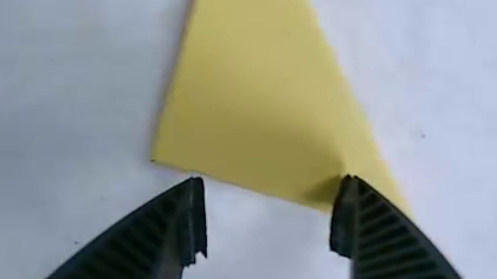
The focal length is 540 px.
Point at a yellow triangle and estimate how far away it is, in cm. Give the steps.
Position in the image: (262, 116)
Endpoints: (163, 107), (321, 31)
Apparent span = √((321 - 163)² + (107 - 31)²) = 175 px
Real span ≈ 4.6 cm
Depth = focal length × real span / apparent span = 540 × 4.6 / 175 = 14.2 cm
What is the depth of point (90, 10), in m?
0.139
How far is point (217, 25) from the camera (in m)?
0.138
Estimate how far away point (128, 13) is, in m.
0.139
